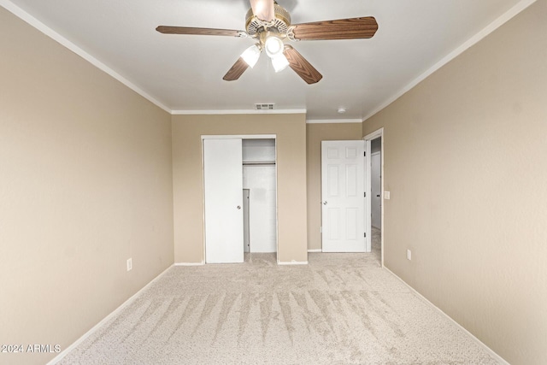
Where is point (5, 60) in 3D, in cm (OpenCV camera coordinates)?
(-157, -72, 127)

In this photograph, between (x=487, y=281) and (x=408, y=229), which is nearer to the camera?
(x=487, y=281)

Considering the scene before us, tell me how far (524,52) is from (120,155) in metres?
3.21

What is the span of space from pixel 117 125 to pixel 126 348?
1944 millimetres

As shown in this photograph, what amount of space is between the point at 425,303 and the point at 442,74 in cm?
219

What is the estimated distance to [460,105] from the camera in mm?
1771

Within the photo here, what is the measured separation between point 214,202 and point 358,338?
244 cm

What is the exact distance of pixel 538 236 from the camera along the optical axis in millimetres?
1271

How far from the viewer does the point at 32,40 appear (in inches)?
55.6

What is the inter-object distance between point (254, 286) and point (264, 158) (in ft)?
6.73

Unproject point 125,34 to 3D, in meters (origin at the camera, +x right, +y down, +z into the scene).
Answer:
(-1.09, -1.09, 1.60)

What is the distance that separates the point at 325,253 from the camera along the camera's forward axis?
3.72 m

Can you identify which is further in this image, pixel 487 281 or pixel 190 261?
pixel 190 261

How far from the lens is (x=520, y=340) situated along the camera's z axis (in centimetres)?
135

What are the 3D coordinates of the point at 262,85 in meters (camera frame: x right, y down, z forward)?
(-0.12, -1.09, 2.44)

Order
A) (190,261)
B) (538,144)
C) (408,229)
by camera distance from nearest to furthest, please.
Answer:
(538,144) < (408,229) < (190,261)

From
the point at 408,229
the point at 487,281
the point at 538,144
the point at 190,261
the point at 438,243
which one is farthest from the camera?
the point at 190,261

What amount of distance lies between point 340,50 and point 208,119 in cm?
212

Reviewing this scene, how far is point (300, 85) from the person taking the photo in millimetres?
2465

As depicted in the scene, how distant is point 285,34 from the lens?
124 cm

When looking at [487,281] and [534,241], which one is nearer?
[534,241]

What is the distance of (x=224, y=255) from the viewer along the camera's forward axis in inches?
132

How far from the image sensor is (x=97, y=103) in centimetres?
192
